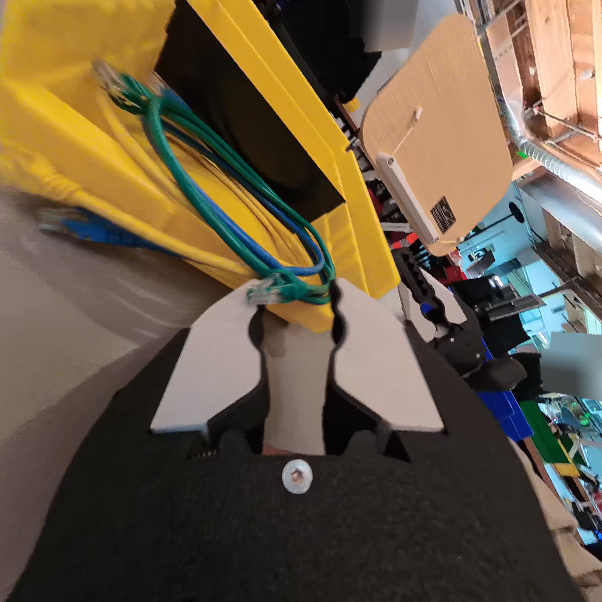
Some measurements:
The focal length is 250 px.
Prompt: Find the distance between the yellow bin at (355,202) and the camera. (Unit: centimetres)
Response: 27.3 centimetres

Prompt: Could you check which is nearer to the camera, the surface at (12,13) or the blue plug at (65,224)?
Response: the surface at (12,13)

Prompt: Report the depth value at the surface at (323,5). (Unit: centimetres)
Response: 124.1 centimetres

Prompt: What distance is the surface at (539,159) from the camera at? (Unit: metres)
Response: 4.449 metres

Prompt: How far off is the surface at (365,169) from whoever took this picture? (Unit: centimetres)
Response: 66.6 centimetres

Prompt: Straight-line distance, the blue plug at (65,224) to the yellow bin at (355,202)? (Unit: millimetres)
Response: 240 millimetres

